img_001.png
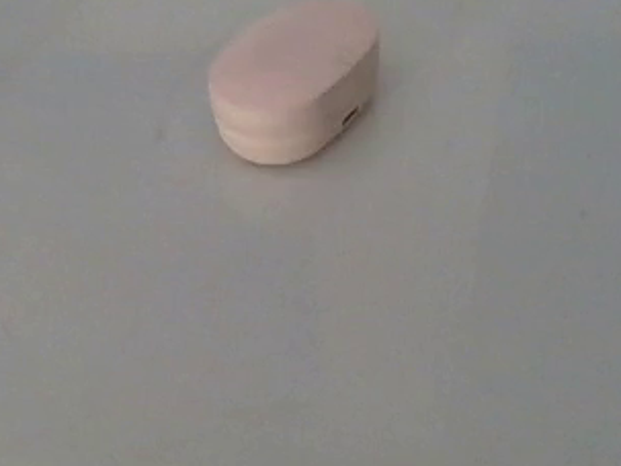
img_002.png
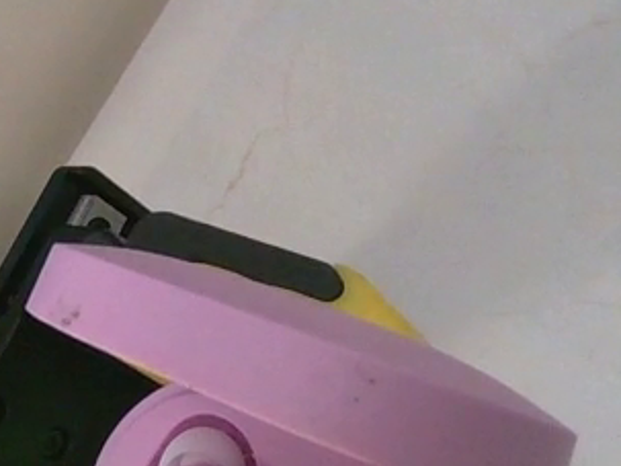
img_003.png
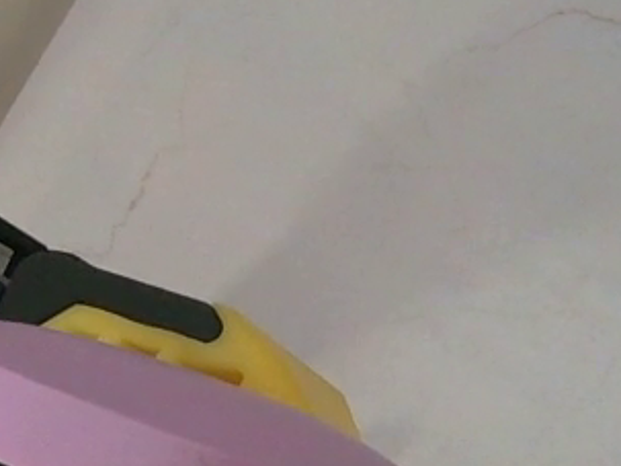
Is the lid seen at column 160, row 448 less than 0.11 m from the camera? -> Yes
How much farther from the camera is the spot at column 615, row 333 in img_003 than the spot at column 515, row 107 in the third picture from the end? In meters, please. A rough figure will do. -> 0.12 m
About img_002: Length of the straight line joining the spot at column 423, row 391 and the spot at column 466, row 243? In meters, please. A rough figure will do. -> 0.38 m
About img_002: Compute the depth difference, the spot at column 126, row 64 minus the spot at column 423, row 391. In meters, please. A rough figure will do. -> 0.66 m
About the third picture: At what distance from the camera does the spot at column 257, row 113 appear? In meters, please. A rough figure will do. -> 0.54 m
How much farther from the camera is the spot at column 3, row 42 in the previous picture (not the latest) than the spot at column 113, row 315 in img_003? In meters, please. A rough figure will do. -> 0.55 m
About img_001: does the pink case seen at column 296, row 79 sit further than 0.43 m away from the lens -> No
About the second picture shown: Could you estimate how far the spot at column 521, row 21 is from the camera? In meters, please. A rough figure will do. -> 0.48 m
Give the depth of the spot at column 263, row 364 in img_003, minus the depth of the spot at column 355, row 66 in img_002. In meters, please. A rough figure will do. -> -0.43 m
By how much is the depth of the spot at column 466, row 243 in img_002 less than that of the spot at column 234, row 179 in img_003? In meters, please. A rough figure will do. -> 0.09 m
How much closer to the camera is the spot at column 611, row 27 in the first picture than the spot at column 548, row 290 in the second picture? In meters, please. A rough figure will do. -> 0.13 m
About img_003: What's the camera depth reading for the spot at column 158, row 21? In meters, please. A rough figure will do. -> 0.63 m
